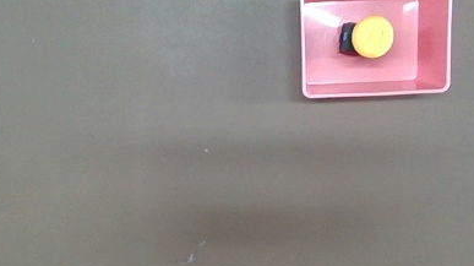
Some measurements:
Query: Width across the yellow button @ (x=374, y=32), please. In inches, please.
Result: 1.6
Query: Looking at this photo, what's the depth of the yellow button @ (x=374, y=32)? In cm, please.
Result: 44.5
